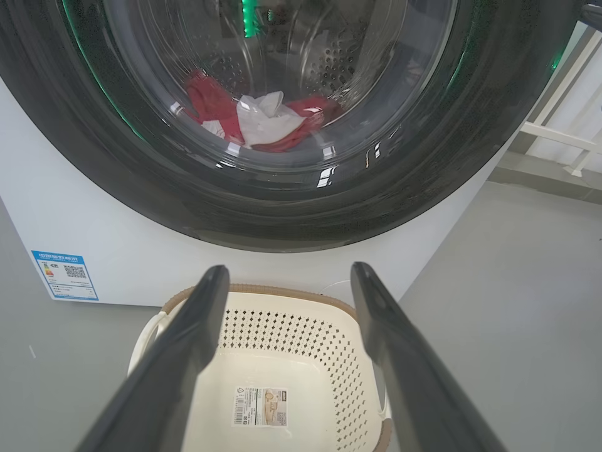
The estimated depth of the spot at x=461, y=69 from the camera is 0.28 meters.
Of the spot at x=582, y=218 and the spot at x=465, y=116, the one sitting further away is the spot at x=582, y=218.
Of the spot at x=93, y=368 and the spot at x=433, y=320, the one farther from the camera is the spot at x=433, y=320.
The spot at x=17, y=290 lies at roughly 0.51 meters from the camera.
